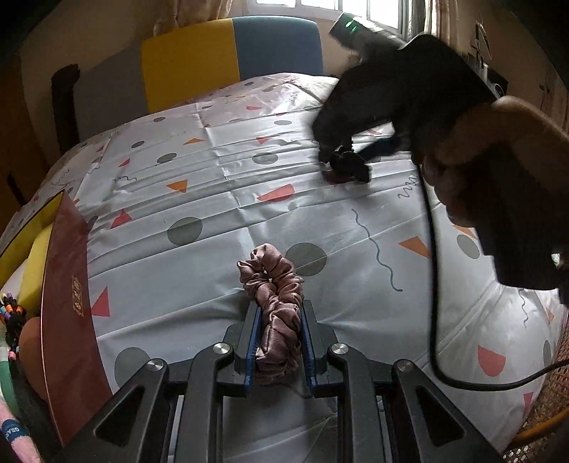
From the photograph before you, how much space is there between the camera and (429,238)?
16.4cm

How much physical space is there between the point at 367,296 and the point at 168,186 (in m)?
0.222

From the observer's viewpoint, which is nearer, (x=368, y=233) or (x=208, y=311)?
(x=208, y=311)

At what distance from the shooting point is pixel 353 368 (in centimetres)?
6.1

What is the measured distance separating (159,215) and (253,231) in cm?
9.6

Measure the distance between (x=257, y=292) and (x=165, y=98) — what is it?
0.908 meters

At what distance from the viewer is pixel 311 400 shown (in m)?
0.091

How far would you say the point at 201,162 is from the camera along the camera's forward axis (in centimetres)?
24.7

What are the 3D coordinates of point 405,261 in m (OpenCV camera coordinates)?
(0.097, 0.010, 0.149)

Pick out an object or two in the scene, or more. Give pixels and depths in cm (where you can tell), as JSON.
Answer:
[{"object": "dusty-pink satin scrunchie", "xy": [274, 280], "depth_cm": 12.3}, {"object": "black scrunchie", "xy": [350, 167], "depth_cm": 20.3}, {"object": "open maroon box", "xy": [68, 285]}, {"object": "yellow sponge", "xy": [38, 256]}, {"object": "black cable", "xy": [434, 285]}, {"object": "patterned tablecloth", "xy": [198, 178], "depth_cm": 22.2}]

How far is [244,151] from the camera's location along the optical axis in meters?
0.263

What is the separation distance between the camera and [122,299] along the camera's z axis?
125mm

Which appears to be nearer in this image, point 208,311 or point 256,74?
point 208,311

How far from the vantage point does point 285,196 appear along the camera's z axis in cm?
19.8

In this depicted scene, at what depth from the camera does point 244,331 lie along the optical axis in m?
0.086

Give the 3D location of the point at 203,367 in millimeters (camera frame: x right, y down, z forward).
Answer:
(-25, 39, 61)

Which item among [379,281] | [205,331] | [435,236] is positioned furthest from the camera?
[435,236]

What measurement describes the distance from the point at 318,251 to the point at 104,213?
23.5cm
